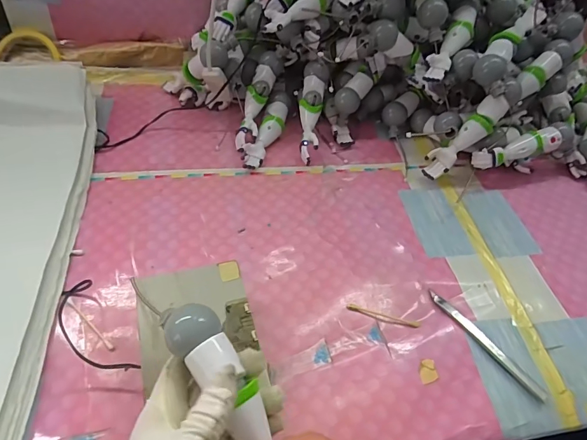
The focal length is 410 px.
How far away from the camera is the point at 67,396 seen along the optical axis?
1.123 feet

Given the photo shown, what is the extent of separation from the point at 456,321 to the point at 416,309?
4.0 cm

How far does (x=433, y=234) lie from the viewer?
0.497 metres

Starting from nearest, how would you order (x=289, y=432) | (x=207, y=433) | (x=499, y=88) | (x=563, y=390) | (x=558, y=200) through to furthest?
(x=207, y=433) → (x=289, y=432) → (x=563, y=390) → (x=499, y=88) → (x=558, y=200)

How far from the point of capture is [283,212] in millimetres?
501

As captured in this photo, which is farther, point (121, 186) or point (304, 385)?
point (121, 186)

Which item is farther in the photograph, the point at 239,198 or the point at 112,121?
the point at 112,121

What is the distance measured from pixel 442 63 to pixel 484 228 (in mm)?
216

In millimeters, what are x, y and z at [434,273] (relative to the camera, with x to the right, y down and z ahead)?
(154, 58, 456)

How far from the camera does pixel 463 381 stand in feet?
1.250

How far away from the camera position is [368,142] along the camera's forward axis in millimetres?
609

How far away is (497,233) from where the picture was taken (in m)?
0.503

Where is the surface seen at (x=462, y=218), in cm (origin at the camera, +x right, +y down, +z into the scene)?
(21.0, -0.2, 51.7)

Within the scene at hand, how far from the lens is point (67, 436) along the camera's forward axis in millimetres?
329

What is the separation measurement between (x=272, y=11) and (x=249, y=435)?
1.585 ft

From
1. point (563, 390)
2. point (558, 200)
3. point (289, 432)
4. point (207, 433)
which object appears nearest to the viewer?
point (207, 433)

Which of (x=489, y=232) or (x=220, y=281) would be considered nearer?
(x=220, y=281)

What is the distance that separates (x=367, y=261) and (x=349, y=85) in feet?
0.869

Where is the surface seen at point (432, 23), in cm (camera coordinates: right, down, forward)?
(17.4, -24.7, 52.1)

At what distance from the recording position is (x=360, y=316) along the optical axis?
416 millimetres

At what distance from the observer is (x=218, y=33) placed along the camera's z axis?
0.547 metres

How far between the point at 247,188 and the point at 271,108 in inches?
5.52

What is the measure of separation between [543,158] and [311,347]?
467mm
